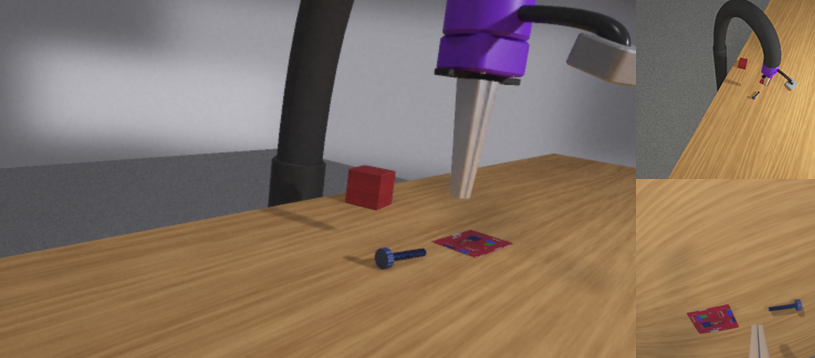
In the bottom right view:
Let me know the depth of pixel (697, 271). Answer in a sentence.
That's 203 millimeters.

quick check: the bolt at (796, 305) or the card at (713, 319) closer to cam? Tell me briefly.
The bolt, it seems.

How far does the card at (713, 319) sit from the bolt at (796, 305)? Answer in a sentence.
They're about 145 millimeters apart.

How far off is pixel (774, 348) from whoever took this picture? Answer in a sentence.
It's about 230 millimeters away.

Give the depth of pixel (776, 220) relative to the camera. Answer in a sentence.
The camera is 162 millimeters from pixel (776, 220).

Pixel (704, 281) is it farther from camera than pixel (655, 309)? True or false?
False

Tell me how far into the scene pixel (773, 345) sits, measured from the camera. Tell me briefly.
228 millimeters.

Pixel (744, 351) is how far from the camera? Answer in a sentence.
It's roughly 244 millimeters from the lens.

